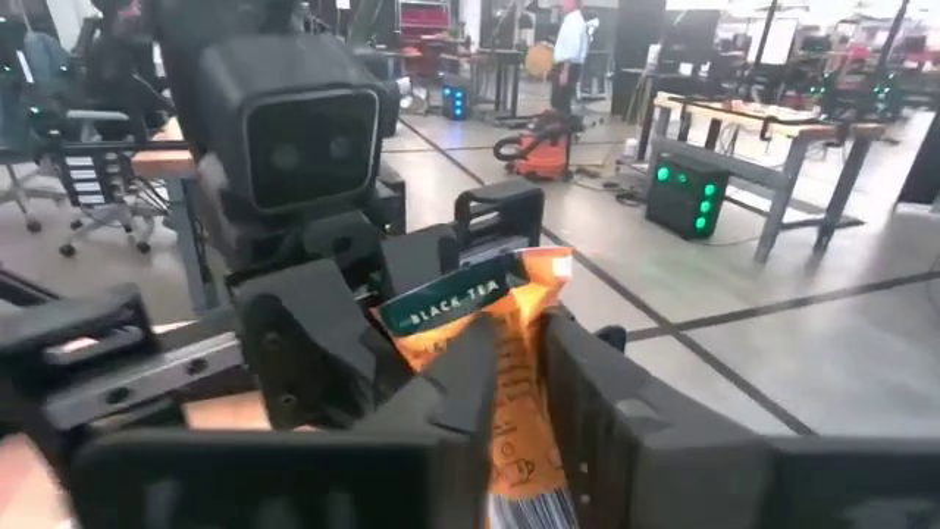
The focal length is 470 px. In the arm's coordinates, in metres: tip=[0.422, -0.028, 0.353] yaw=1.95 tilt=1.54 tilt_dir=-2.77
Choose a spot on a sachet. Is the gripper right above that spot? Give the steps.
Sachet: pixel (507, 369)
Where the gripper would land: (515, 344)
Offset right in the picture: about -0.002 m
Offset up in the picture: about -0.006 m
Picture right, in the arm's axes = (cos(yaw), sin(yaw)) = (cos(1.95), sin(1.95)) = (-0.370, 0.929)
Picture up, in the arm's axes = (-sin(yaw), cos(yaw)) = (-0.929, -0.370)
Move = offset right * picture right + offset up * picture up = -0.002 * (-0.370, 0.929) + (-0.006) * (-0.929, -0.370) = (0.006, 0.000) m
New position = tip + move = (0.422, -0.028) + (0.006, 0.000) = (0.428, -0.028) m
Distance to move = sqrt(0.006^2 + 0.000^2) = 0.006 m
Lined up (within 0.02 m)? 0.006 < 0.02, so yes
